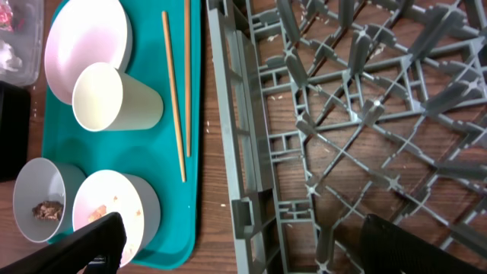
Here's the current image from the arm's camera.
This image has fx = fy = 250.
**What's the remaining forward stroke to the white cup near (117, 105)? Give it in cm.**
17.5 cm

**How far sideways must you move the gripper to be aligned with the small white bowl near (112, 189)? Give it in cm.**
18.1 cm left

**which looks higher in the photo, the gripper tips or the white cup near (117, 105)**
The white cup near (117, 105)

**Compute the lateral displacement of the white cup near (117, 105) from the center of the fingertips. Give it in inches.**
5.2 in left

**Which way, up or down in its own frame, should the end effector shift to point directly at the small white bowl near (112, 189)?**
Down

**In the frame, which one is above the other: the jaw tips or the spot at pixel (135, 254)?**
The jaw tips

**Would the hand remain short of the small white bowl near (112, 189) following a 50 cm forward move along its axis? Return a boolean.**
False

